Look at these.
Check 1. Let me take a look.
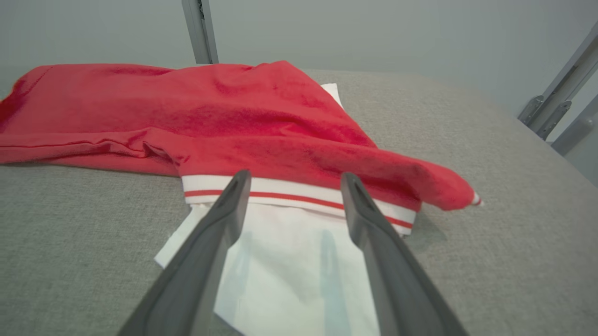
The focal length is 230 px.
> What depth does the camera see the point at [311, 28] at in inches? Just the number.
22.5
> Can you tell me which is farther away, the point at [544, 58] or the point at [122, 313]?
point at [544, 58]
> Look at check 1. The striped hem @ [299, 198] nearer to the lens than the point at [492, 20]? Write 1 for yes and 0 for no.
1
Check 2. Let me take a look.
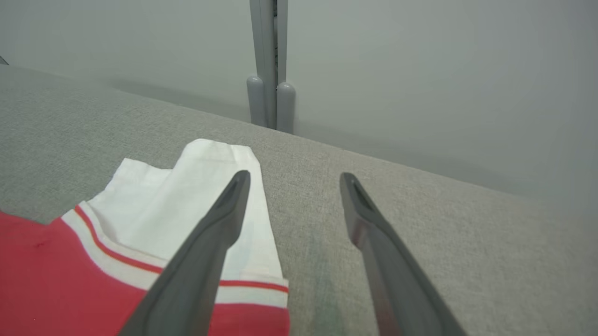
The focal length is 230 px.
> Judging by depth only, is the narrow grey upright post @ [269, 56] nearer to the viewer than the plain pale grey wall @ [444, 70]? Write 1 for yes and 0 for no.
0
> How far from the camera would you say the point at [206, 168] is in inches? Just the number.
7.9
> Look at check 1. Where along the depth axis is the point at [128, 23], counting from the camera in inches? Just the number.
21.8
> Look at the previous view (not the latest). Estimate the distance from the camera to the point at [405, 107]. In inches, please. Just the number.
10.8
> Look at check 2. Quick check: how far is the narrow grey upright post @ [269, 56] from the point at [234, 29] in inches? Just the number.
3.0
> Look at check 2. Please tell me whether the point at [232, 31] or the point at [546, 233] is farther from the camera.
point at [232, 31]
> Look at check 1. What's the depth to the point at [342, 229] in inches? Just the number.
5.8
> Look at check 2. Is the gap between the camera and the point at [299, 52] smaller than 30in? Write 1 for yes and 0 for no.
1
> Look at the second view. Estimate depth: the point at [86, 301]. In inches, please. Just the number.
5.0
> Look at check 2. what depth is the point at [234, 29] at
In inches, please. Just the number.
16.1
